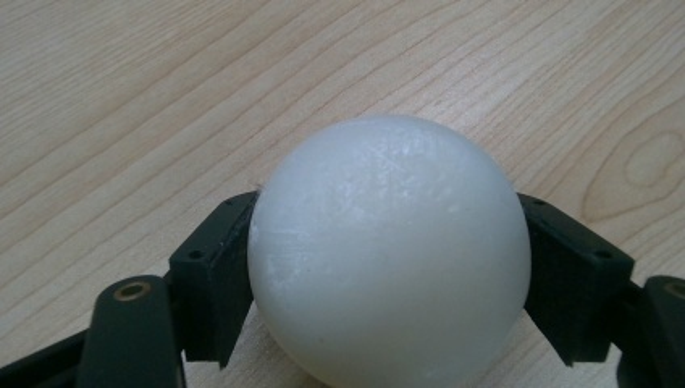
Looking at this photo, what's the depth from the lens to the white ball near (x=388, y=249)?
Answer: 2.6 inches
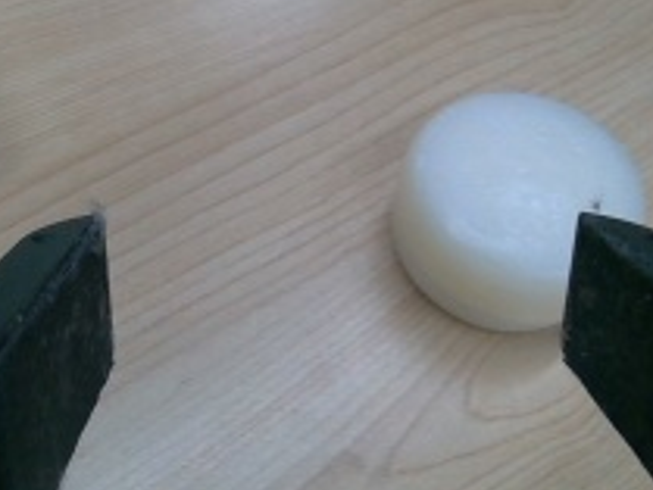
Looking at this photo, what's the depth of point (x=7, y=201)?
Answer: 8.0 inches
